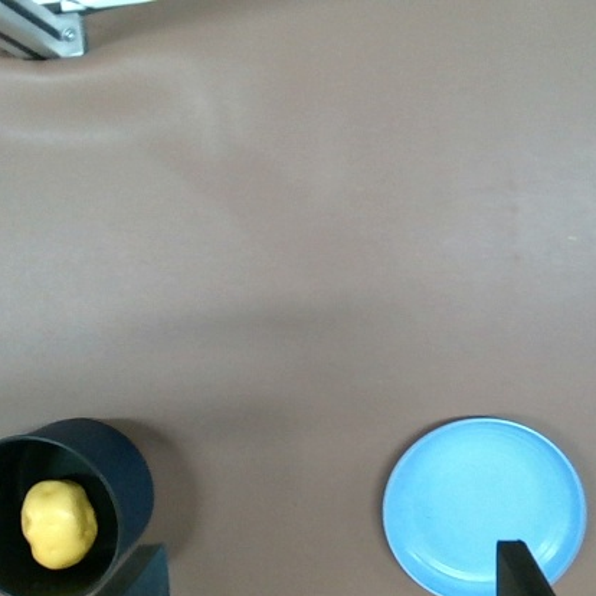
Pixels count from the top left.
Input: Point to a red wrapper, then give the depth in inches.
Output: I can't see the red wrapper here.
